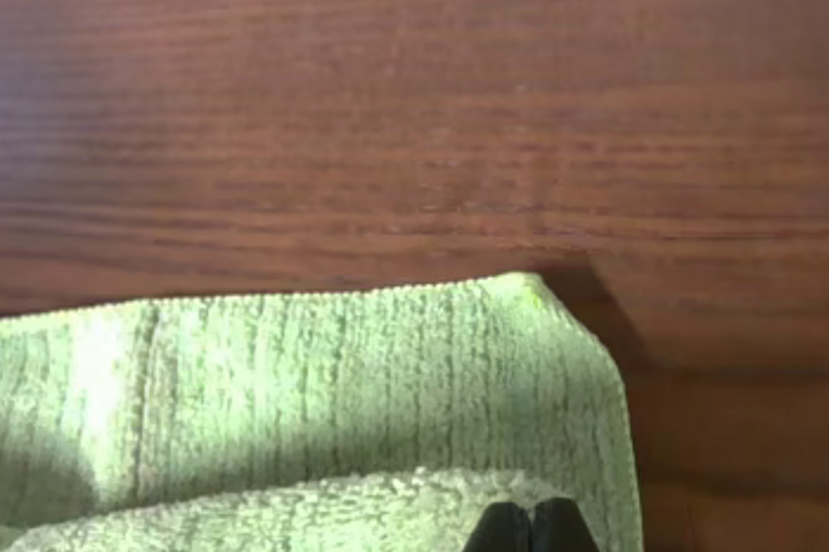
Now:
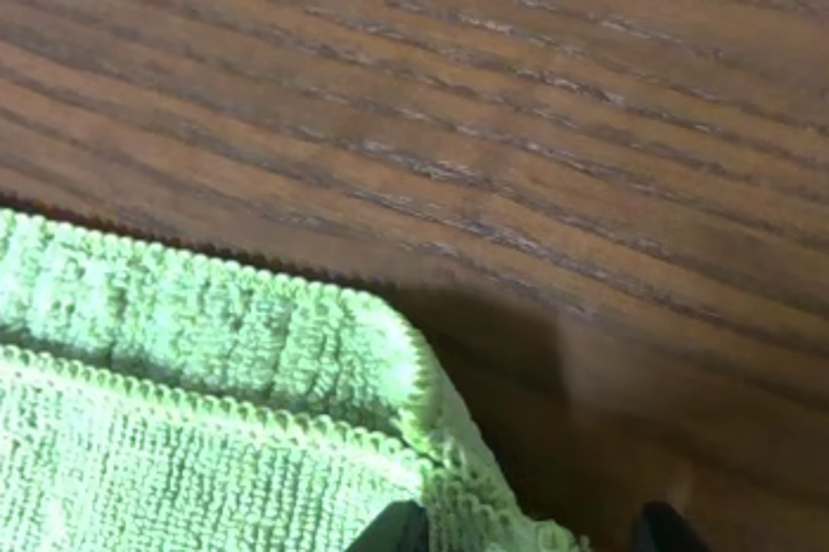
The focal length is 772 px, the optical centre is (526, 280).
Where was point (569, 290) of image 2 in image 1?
[603, 246]
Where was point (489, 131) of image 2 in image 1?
[534, 180]
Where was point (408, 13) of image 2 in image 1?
[471, 134]
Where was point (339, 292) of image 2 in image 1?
[475, 282]
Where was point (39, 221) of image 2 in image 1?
[279, 294]
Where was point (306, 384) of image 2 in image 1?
[469, 331]
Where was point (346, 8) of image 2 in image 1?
[435, 141]
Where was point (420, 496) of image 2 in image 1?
[553, 366]
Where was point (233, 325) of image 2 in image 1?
[416, 314]
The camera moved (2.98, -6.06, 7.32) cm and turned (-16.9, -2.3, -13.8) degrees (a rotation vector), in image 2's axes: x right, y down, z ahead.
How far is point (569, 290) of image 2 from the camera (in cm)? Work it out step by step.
Same point in image 1: (603, 246)
Lens distortion: small
Without the rotation = (603, 246) rotated by (16.9, 2.3, 13.8) degrees = (674, 34)
Disparity in y = 34 − 290 = -256 px
Pixels from centre = 34 − 280 = -246 px
Depth = (focal length × move down − pixels from centre × move ahead) ÷ disparity = (772 × (-6.06) − (-246) × 7.32) ÷ (-256) = (-4678.32 − (-1800.72)) ÷ (-256) = -2877.6 ÷ (-256) = 11.2 cm
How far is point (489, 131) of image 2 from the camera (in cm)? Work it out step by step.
Same point in image 1: (534, 180)
Lens distortion: small
Without the rotation = (534, 180) rotated by (16.9, 2.3, 13.8) degrees = (622, -57)
Disparity in y = -57 − 131 = -188 px
Pixels from centre = -57 − 280 = -337 px
Depth = (focal length × move down − pixels from centre × move ahead) ÷ disparity = (772 × (-6.06) − (-337) × 7.32) ÷ (-188) = (-4678.32 − (-2466.84)) ÷ (-188) = -2211.48 ÷ (-188) = 11.8 cm
